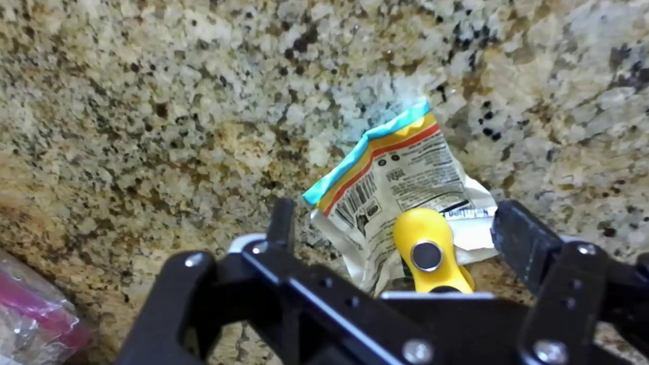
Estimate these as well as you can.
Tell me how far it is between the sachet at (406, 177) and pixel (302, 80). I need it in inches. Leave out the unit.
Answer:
3.1
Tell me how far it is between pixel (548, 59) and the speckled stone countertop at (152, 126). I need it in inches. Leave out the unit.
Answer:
8.7
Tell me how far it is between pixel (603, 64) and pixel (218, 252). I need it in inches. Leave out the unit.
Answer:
9.6
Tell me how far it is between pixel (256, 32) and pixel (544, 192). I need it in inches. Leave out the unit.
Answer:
7.1
